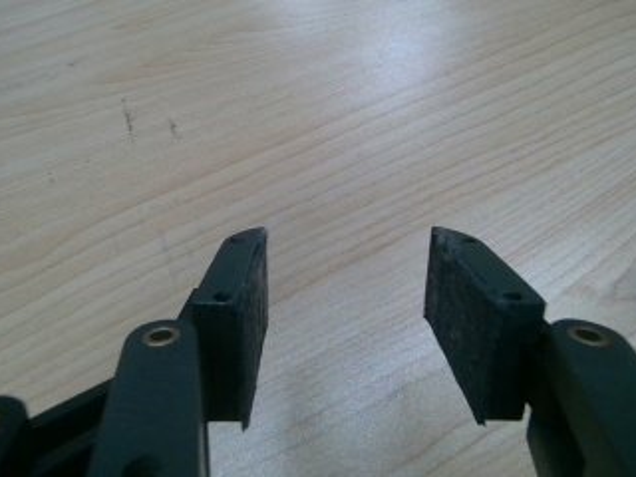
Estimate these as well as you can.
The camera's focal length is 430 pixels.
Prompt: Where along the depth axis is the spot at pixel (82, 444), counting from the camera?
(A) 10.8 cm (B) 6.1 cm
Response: B

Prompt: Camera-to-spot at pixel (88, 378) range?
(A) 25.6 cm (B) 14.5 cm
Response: B

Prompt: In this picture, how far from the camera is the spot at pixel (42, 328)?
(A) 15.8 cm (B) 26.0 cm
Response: A

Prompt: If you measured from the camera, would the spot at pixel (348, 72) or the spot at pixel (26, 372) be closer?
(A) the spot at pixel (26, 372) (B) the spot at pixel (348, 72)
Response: A

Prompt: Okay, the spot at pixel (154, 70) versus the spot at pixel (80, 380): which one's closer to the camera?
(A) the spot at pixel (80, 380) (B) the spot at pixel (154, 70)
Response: A

